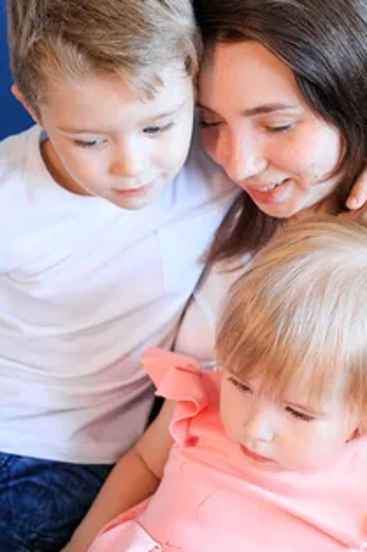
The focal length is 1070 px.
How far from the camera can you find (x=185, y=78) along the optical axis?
115 centimetres

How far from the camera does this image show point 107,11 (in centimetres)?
111

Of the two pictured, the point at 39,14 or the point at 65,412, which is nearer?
the point at 39,14

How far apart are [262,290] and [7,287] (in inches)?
17.6

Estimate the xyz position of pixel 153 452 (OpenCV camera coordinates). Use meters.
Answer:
(-0.04, 0.21, 1.31)

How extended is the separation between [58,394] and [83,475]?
0.12 metres

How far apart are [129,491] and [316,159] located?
18.2 inches

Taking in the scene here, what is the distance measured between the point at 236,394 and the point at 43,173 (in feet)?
1.33

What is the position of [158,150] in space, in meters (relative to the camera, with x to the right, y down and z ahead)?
(-0.03, -0.14, 1.17)

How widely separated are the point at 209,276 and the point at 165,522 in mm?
325

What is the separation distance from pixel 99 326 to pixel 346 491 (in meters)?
0.40

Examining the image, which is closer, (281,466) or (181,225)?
(281,466)

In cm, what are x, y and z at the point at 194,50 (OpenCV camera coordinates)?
(1, -25, 116)

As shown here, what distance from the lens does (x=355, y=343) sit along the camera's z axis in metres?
1.04

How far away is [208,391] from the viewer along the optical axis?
122cm

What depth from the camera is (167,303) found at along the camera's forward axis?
1351 millimetres

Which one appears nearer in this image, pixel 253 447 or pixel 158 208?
pixel 253 447

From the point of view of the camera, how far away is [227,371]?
1.09m

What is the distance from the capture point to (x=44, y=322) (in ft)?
4.51

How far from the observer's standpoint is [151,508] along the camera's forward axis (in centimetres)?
120

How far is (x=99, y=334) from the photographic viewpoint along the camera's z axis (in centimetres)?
136
